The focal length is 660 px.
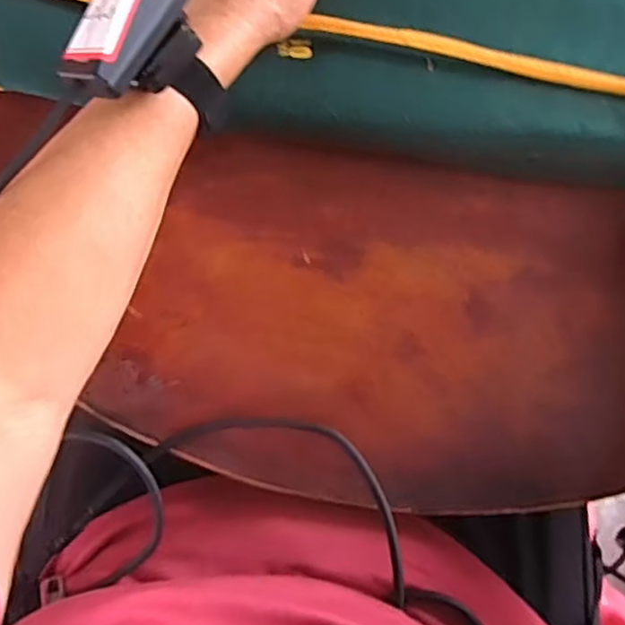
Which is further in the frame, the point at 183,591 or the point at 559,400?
the point at 559,400

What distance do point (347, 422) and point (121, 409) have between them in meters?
0.12

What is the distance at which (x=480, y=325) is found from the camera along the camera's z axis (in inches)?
15.43

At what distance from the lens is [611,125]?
0.38 m

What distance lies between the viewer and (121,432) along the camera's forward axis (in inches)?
14.49

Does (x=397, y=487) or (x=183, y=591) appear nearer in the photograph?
(x=183, y=591)

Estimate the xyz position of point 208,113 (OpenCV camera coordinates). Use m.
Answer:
(-0.053, -0.102, 0.320)

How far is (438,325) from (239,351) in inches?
4.48

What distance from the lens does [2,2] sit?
1.087 feet

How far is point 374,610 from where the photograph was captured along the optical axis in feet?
1.07

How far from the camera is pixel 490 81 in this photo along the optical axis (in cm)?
37.4

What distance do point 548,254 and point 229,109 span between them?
0.677 feet

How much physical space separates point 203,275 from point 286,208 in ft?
0.20

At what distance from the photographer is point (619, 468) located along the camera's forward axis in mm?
397

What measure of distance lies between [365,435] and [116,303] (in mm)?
161

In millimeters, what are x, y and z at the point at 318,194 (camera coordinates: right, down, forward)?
(4, -71, 381)

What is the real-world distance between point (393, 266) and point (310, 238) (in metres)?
0.05

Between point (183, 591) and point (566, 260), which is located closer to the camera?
point (183, 591)

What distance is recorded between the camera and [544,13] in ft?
1.26

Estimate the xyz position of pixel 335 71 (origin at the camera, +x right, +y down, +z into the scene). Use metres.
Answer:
(0.014, -0.143, 0.368)

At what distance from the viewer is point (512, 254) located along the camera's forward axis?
0.39 metres
